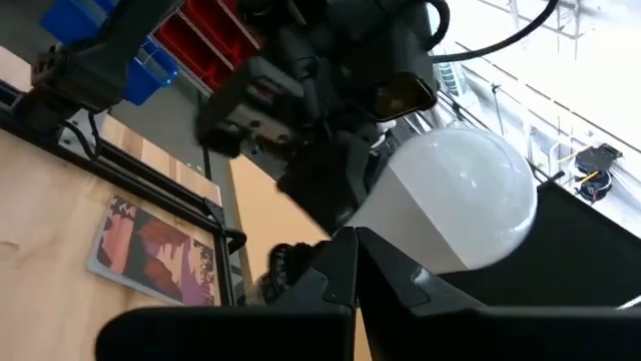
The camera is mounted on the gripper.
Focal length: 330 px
Question: Give me the depth of pixel 300,118. Answer in centimetres. Digits only.
Answer: 19.9

Question: How far from pixel 300,118 is pixel 230,19 in centimetres? Digits only.
Answer: 328.5

Question: Is the separation between pixel 265,64 and the camera under 40 cm? True or false?
Answer: true

